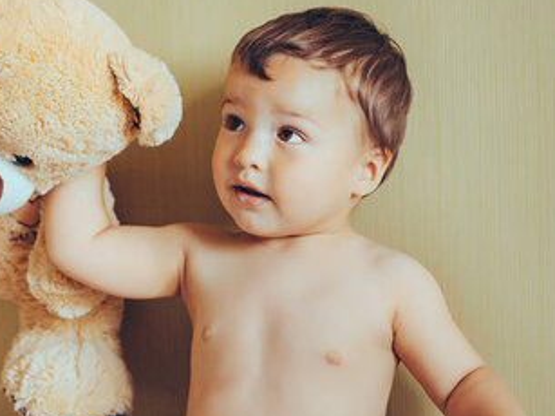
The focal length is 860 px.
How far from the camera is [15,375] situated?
1013 mm

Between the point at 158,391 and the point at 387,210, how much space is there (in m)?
0.40

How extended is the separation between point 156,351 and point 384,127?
0.46 metres

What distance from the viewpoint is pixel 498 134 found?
110 cm

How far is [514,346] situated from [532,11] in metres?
0.42

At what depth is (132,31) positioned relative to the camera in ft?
3.76

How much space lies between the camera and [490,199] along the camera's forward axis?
1.11 meters

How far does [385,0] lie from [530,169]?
28 cm

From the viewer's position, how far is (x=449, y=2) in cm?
110

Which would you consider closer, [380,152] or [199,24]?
[380,152]

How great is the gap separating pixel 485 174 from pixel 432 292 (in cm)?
22

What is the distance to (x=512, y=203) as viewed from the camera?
3.63 feet

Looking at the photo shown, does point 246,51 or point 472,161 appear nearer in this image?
point 246,51

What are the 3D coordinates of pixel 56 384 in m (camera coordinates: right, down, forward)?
(-0.26, 0.21, 0.99)

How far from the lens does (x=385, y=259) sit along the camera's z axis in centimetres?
96

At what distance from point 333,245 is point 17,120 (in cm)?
37

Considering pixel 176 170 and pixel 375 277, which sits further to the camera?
pixel 176 170

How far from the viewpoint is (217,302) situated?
0.97 metres

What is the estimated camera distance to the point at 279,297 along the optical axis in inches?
37.4

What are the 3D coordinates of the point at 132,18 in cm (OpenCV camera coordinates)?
(-19, -25, 114)

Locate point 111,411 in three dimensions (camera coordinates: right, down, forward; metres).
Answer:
(-0.20, 0.25, 1.02)
